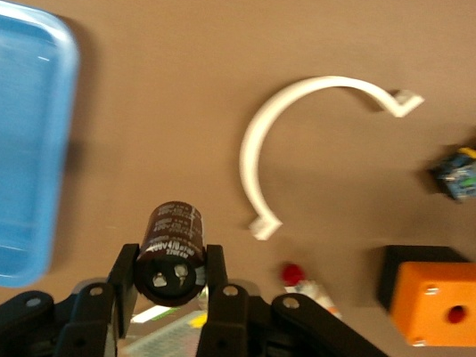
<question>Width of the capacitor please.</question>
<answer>around 27 millimeters</answer>
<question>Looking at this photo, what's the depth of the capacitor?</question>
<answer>around 139 millimeters</answer>
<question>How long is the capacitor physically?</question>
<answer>around 50 millimeters</answer>
